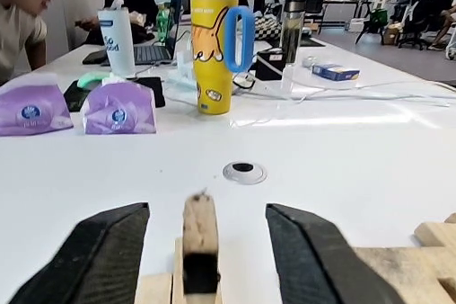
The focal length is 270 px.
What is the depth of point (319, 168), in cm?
37.8
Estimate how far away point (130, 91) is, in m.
0.457
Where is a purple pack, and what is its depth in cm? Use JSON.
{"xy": [28, 105], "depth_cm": 45.6}
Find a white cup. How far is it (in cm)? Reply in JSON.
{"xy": [113, 20], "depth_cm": 77.7}
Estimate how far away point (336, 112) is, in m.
0.555
